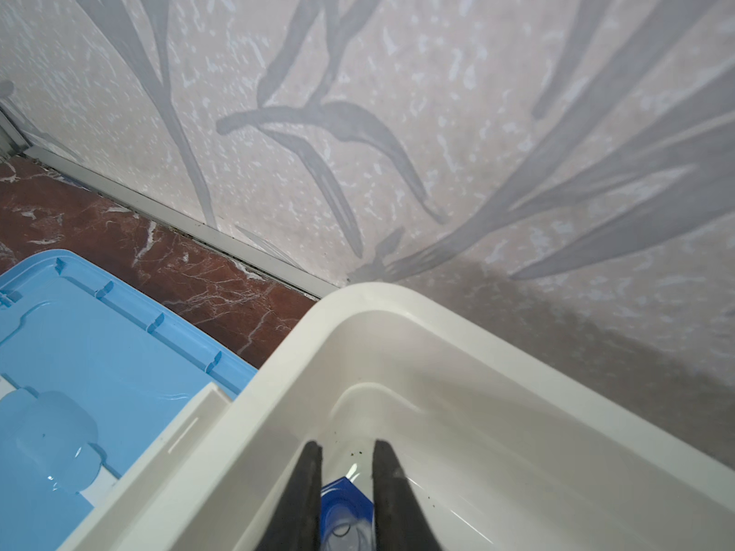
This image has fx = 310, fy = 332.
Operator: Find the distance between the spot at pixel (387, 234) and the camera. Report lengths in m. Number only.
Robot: 0.275
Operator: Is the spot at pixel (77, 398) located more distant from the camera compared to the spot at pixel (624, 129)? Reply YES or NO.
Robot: YES
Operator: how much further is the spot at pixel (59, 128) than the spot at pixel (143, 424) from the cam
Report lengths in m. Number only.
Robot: 0.155
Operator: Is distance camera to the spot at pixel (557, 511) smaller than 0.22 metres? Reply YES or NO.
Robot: YES
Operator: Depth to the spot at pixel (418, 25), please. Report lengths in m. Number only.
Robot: 0.163
